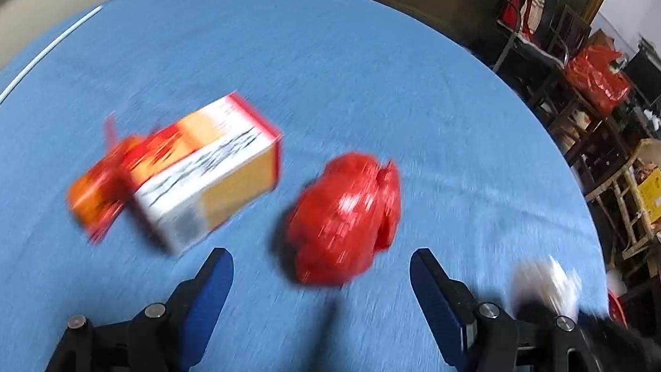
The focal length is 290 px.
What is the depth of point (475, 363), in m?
0.059
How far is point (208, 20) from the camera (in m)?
0.329
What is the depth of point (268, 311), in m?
0.152
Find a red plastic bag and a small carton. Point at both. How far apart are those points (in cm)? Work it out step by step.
Red plastic bag: at (344, 218), depth ≈ 14.1 cm
Small carton: at (211, 162), depth ≈ 14.4 cm
Offset across the image ≈ 7.4 cm
Depth offset = 14.4 - 14.1 = 0.3 cm
Straight-line distance = √(offset across the image² + depth offset²) = √(7.4² + 0.3²) = 7.4 cm
